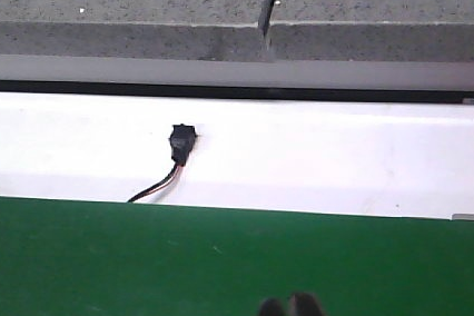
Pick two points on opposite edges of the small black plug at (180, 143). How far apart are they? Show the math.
Physical span ≈ 3.6 cm
Edges: (174, 161), (187, 125)
Span in pixels = √((187 − 174)² + (161 − 125)²) = 38 px
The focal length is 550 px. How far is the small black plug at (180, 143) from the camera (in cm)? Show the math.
Distance = focal length × physical span / span in pixels = 550 × 3.6 / 38 = 52.1 cm
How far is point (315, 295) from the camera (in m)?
0.33
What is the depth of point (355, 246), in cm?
35.2
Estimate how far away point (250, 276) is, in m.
0.35
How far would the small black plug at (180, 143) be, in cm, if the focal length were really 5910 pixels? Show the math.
Distance = focal length × physical span / span in pixels = 5910 × 3.6 / 38 = 559.9 cm
